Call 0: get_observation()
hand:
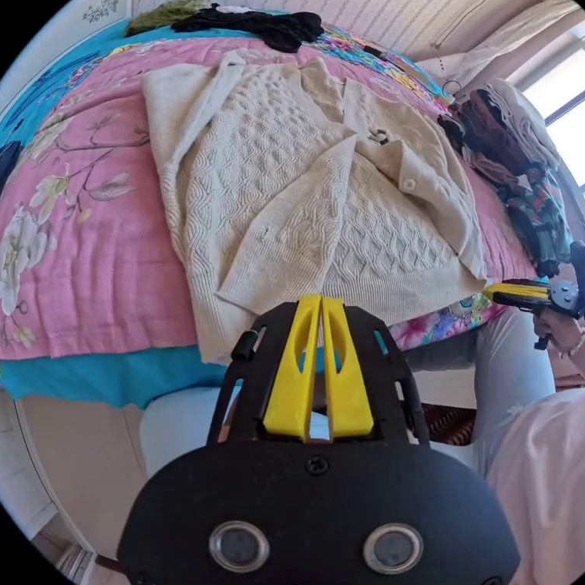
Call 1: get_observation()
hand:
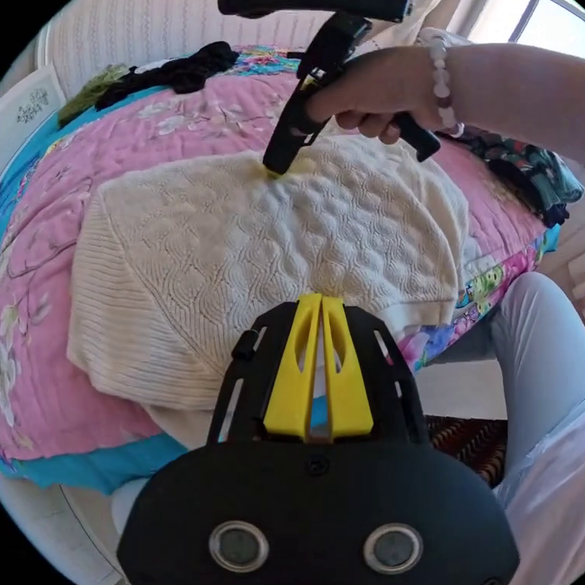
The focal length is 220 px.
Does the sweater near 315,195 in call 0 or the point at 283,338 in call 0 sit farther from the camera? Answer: The sweater near 315,195 in call 0
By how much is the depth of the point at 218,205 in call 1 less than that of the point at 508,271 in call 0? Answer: 15.5cm
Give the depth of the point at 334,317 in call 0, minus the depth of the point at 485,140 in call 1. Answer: -25.1cm
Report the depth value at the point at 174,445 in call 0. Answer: 14.2cm
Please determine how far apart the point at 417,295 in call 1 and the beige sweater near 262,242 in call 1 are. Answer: 15.3cm
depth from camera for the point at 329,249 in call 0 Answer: 19.4cm
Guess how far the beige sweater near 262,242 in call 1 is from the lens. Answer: 18.1cm
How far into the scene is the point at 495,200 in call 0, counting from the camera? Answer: 43.8cm
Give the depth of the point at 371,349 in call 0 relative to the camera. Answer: 8.1cm
